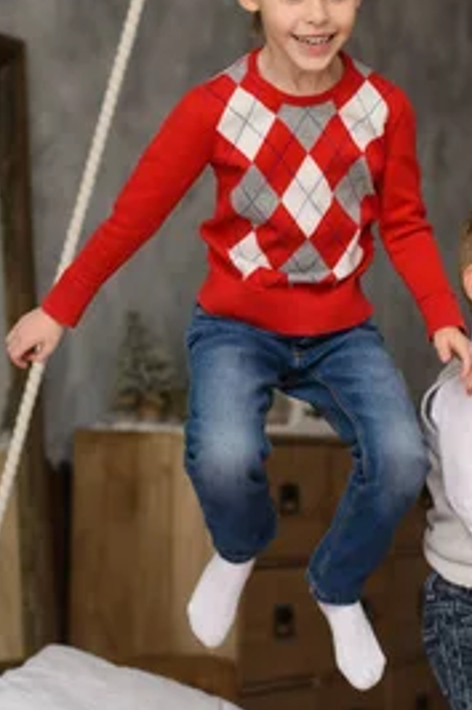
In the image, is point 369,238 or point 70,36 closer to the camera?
point 369,238

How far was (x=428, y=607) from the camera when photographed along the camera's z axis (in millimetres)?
3198

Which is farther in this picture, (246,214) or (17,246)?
(17,246)

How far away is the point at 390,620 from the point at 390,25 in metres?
2.19

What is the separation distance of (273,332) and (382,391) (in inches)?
6.9

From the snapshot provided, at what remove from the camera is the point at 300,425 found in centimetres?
547

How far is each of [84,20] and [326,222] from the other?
8.68 ft

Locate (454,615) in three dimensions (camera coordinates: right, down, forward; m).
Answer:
(0.33, 0.39, 3.12)

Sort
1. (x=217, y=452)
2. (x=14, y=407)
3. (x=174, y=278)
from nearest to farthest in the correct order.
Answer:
(x=217, y=452)
(x=14, y=407)
(x=174, y=278)

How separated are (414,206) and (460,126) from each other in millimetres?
4783

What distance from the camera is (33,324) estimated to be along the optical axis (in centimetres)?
292

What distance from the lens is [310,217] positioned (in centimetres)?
285

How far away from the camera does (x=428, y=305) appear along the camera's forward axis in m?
2.89

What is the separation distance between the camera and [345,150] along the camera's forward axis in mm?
2850

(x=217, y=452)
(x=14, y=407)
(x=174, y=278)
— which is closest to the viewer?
(x=217, y=452)

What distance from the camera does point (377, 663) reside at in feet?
10.0

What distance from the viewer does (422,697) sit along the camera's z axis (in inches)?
243

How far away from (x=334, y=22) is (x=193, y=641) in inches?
102

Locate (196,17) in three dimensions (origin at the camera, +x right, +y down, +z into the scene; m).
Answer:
(-0.11, -0.96, 5.93)

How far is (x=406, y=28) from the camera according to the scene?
23.6 feet

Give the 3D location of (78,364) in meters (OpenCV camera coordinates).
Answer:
(-0.41, 0.02, 5.37)

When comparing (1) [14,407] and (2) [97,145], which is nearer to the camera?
(2) [97,145]

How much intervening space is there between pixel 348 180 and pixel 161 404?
8.20 feet
